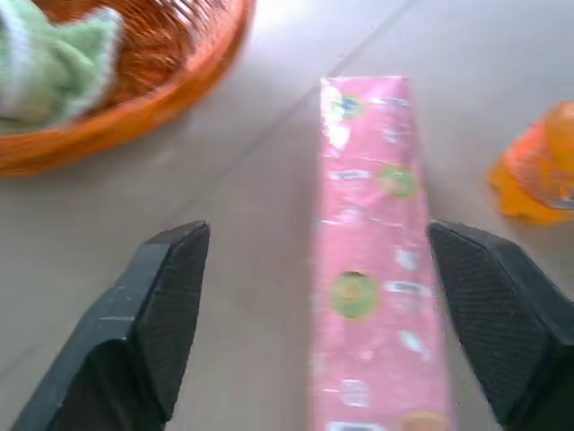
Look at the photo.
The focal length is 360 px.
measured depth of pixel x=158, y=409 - 65 mm
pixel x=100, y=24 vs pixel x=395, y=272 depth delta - 67 mm
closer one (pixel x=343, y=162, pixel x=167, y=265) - pixel x=167, y=265
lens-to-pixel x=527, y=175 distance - 216 mm
